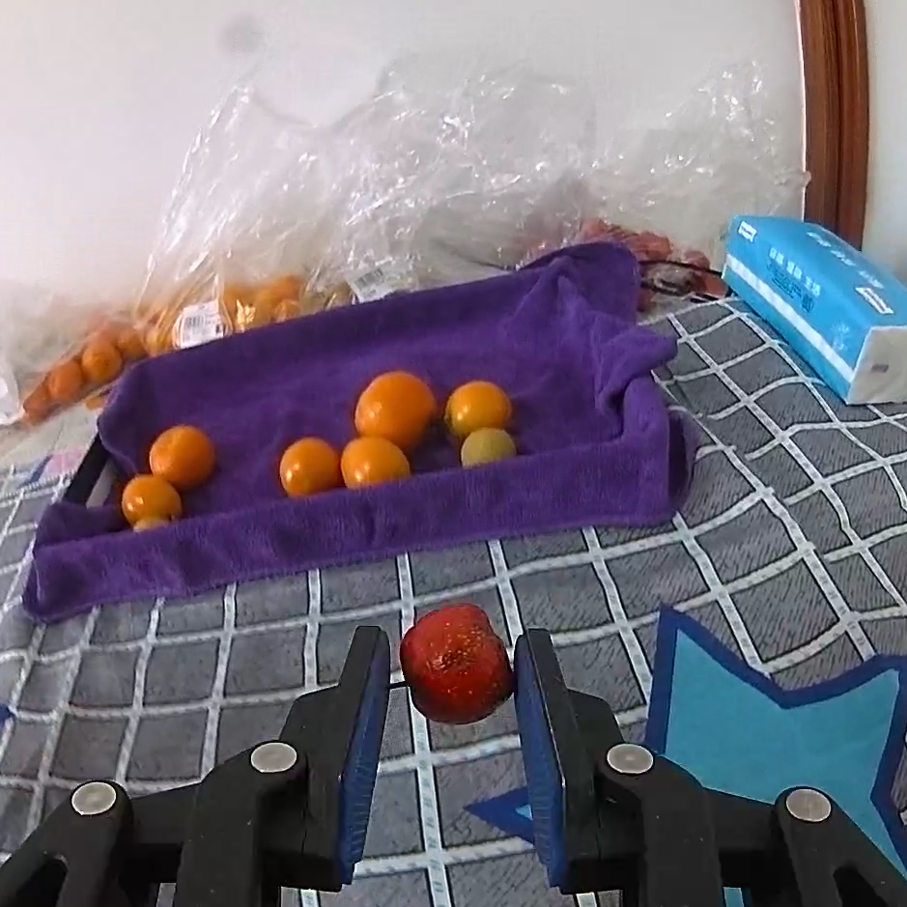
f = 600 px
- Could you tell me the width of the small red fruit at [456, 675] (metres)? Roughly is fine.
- 0.02 m
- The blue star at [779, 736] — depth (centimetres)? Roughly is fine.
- 17 cm
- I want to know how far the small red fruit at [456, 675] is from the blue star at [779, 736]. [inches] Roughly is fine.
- 6 in
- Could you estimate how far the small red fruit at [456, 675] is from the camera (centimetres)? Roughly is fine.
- 11 cm
